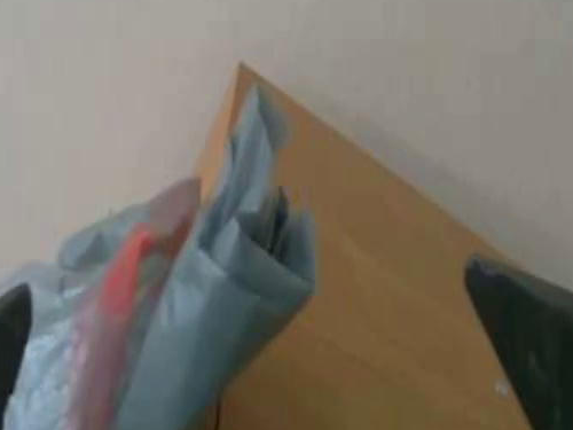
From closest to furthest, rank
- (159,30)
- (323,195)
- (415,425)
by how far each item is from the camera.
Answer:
(415,425) → (323,195) → (159,30)

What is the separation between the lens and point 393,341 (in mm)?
271

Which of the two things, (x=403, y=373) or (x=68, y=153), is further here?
(x=68, y=153)

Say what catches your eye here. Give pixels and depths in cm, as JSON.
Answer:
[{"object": "wooden tabletop", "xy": [366, 415], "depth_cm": 21.8}]

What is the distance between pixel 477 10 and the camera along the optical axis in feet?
1.513

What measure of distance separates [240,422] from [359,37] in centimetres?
33.3

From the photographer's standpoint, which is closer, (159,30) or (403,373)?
(403,373)

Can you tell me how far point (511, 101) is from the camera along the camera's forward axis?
1.599 feet

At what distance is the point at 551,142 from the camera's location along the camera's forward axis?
0.503 metres

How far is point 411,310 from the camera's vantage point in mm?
307

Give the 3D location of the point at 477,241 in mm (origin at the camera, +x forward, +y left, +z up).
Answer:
(457, -145, -16)

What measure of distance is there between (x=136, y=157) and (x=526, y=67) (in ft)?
1.067

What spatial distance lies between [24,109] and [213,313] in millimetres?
410

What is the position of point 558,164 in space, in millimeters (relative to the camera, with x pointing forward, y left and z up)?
(510, -227, 32)

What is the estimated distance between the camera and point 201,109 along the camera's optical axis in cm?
46.9

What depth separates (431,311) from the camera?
0.320 m

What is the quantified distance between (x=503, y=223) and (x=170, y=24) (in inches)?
12.47

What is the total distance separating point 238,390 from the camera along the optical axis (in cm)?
18.4
